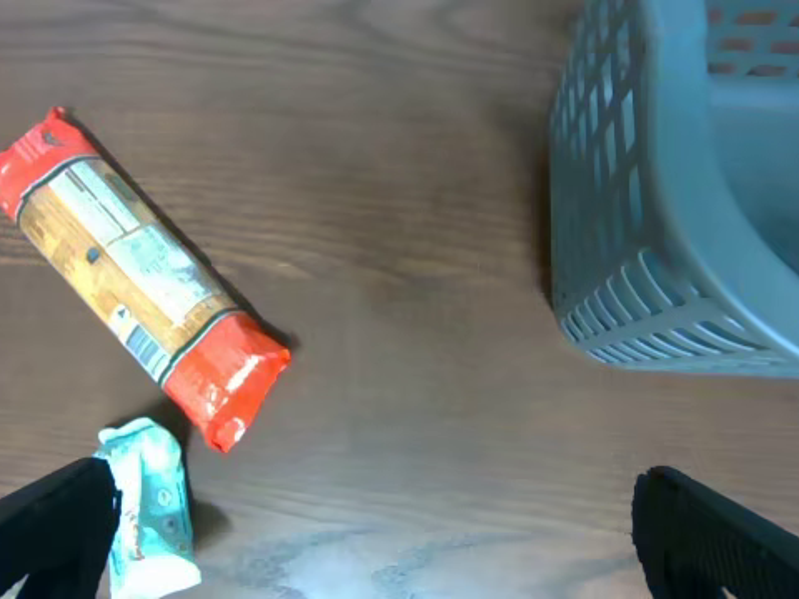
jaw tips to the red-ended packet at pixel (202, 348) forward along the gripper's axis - 251 mm
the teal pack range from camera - 327 mm
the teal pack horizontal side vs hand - left
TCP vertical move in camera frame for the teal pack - down
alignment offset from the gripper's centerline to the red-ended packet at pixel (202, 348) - left 119 mm / down 124 mm
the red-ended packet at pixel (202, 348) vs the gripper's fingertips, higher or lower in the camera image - higher
